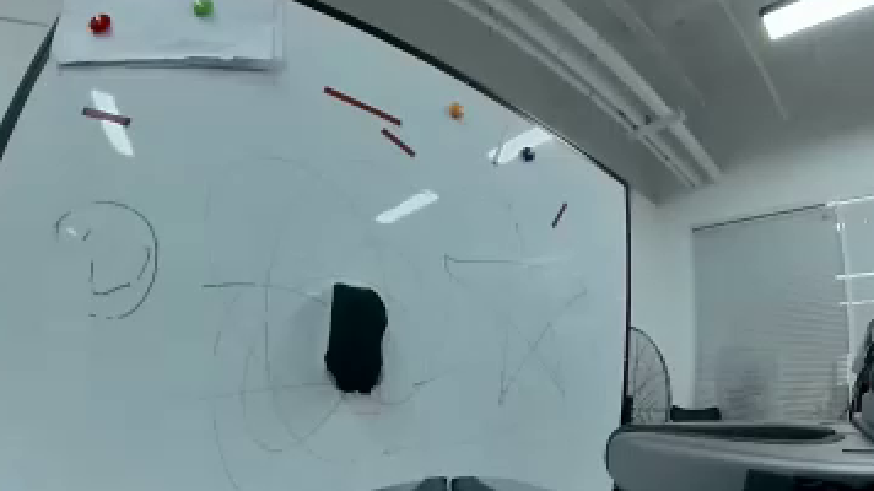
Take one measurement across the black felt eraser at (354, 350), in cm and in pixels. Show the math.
Real span ≈ 13.2 cm
Edge pixels: (350, 392), (362, 287)
Span in pixels = √((362 − 350)² + (392 − 287)²) = 106 px
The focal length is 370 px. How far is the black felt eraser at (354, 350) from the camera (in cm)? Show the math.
Depth = focal length × real span / span in pixels = 370 × 13.2 / 106 = 46.1 cm
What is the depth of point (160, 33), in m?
0.358
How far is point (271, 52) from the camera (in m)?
0.436
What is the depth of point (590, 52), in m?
1.657
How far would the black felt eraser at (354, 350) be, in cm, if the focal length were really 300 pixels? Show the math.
Depth = focal length × real span / span in pixels = 300 × 13.2 / 106 = 37.4 cm
